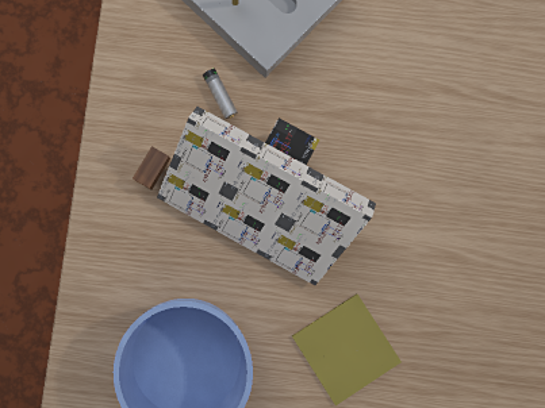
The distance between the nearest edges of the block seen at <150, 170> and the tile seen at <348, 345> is 19.5cm.
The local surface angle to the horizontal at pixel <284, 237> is 50°.
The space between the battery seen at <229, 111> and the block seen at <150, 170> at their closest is 6.7cm.
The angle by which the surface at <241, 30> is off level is 0°.
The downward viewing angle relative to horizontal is 83°.
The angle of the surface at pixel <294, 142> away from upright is 90°.
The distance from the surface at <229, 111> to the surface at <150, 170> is 9.6cm.
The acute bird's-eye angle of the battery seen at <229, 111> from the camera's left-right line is 63°.
